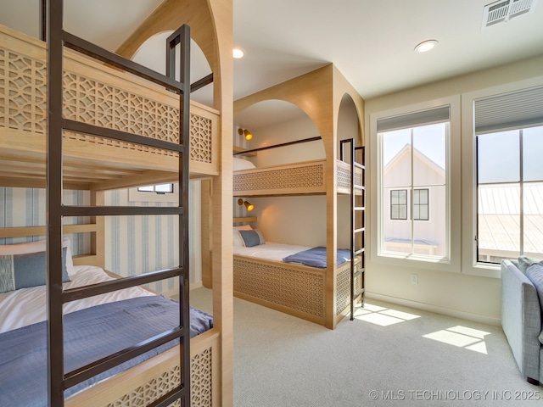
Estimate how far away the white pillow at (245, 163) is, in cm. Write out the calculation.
Opposite edges: (233, 166), (255, 166)
True span ~ 38.4 cm
Span in pixels = 255 - 233 = 22 px
Focal length ~ 230 px
Distance from the camera = focal length * true span / span in pixels = 230 * 38.4 / 22 = 401.5 cm
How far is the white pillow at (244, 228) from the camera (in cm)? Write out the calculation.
Opposite edges: (233, 228), (252, 227)
True span ~ 34.8 cm
Span in pixels = sqrt((252 - 233)**2 + (228 - 227)**2) = 19 px
Distance from the camera = focal length * true span / span in pixels = 230 * 34.8 / 19 = 421.3 cm
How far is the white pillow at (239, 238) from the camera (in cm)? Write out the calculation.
Opposite edges: (237, 229), (239, 247)
True span ~ 29.9 cm
Span in pixels = sqrt((239 - 237)**2 + (247 - 229)**2) = 18 px
Distance from the camera = focal length * true span / span in pixels = 230 * 29.9 / 18 = 382.1 cm
